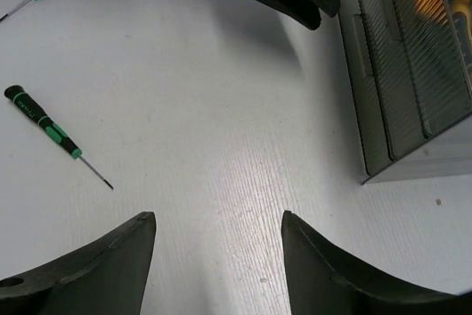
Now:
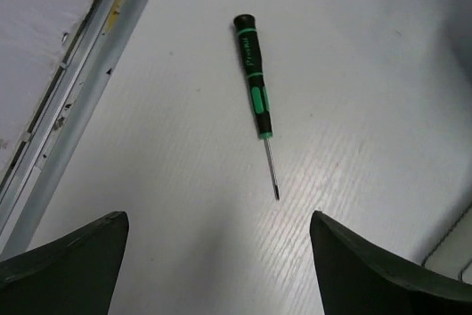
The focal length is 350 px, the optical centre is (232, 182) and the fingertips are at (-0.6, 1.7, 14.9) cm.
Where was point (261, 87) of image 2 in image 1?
[51, 124]
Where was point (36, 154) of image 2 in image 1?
out of view
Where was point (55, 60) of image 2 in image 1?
out of view
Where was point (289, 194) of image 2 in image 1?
[123, 180]
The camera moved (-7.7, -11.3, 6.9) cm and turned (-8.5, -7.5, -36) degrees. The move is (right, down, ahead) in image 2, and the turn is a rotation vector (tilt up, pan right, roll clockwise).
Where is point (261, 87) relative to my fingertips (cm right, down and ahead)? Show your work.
Match in image 1: (51, 124)
Lens distortion: small
With the camera's turn undone = (51, 124) rotated by (8.5, 7.5, 36) degrees = (178, -8)
Shift in y = -8 - 87 = -95 px
Pixels from centre = -8 - 182 = -190 px
Depth = (focal length * move down - pixels from centre * move ahead) / shift = (350 * (-11.3) - (-190) * 6.9) / (-95) = (-3955 - (-1311)) / (-95) = -2644 / (-95) = 27.8 cm
Right of the camera = (x - centre x) * depth / focal length = (261 - 232) * 27.8 / 350 = 2.3 cm
Down from the camera = (y - centre y) * depth / focal length = (87 - 182) * 27.8 / 350 = -7.5 cm
From the fingertips = (right, down, depth) - fingertips = (2.3, -7.5, 27.8) - (-0.6, 1.7, 14.9) = (2.9, -9.2, 12.9) cm
Would closing now pinch that exact spot? no
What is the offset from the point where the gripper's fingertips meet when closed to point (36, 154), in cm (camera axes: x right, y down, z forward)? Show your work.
Match in image 1: out of view, so can't triangulate
Estimated depth ~ 27.5 cm
Right of the camera ~ -15.6 cm
Down from the camera ~ -2.2 cm
From the fingertips = (right, down, depth) - fingertips = (-15.6, -2.2, 27.5) - (-0.6, 1.7, 14.9) = (-15.0, -3.9, 12.6) cm
Would closing now pinch that exact spot? no
